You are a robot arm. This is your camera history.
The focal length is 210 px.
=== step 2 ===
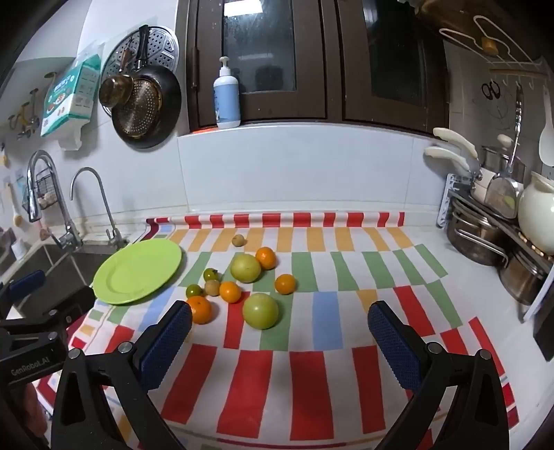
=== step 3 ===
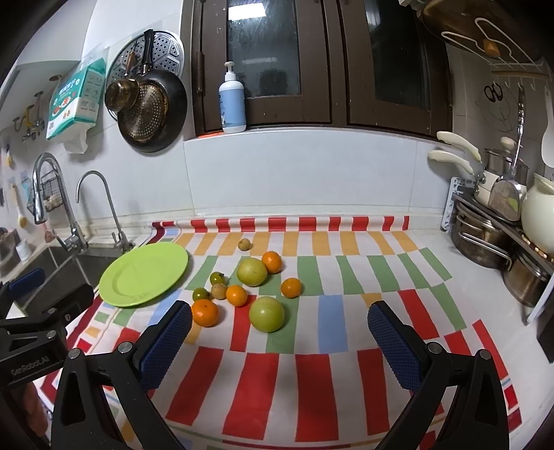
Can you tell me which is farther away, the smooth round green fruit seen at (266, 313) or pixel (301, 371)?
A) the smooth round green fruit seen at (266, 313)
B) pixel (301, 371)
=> A
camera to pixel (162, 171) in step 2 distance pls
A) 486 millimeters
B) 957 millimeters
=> A
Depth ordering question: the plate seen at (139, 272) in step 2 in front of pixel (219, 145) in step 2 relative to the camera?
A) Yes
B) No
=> A
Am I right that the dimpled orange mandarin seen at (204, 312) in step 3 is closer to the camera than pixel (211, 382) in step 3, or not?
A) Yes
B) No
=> B
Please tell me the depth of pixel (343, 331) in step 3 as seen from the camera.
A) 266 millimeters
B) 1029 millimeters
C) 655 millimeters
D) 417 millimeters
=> A
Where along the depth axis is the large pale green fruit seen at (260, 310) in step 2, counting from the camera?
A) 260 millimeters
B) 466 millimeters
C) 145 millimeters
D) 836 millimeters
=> A
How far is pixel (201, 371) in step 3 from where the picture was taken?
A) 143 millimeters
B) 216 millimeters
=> B
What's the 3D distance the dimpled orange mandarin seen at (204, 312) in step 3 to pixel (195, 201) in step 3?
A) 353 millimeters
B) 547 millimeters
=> A
